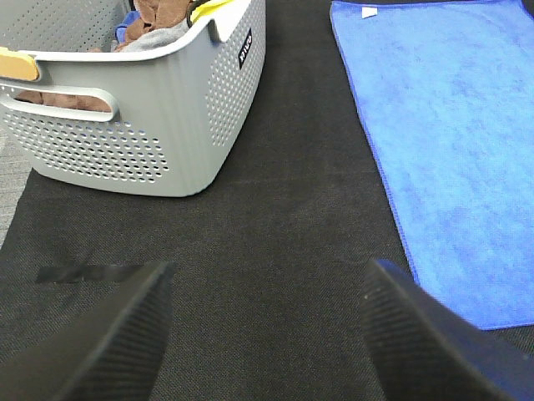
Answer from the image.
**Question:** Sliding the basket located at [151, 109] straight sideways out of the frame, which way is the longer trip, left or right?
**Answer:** right

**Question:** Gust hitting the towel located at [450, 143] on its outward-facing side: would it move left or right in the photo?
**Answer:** left

